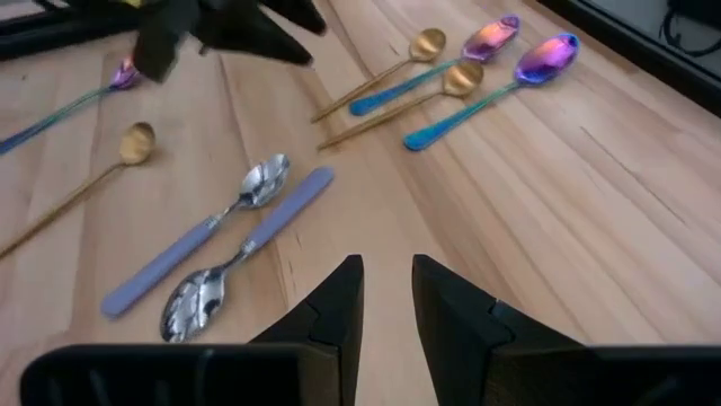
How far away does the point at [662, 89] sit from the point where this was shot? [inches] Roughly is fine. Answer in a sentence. The image puts the point at [662, 89] at a depth of 13 inches.
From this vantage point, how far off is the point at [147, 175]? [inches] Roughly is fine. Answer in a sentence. The distance between the lens and the point at [147, 175] is 13 inches.
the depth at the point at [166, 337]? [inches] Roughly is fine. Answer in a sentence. From the lens, the point at [166, 337] is about 9 inches away.
